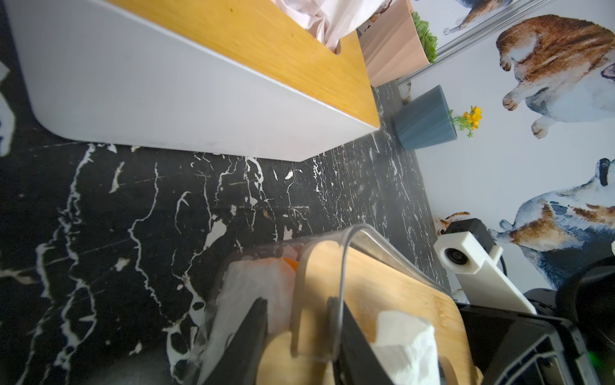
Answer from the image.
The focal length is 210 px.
Going by the hand-eye camera, the hand must shift toward the tissue paper at (330, 19) up.
The tissue paper at (330, 19) lies ahead of the gripper tips, along the gripper axis, by 13.1 centimetres.
The lateral correction needed for the tissue paper at (330, 19) is to the right.
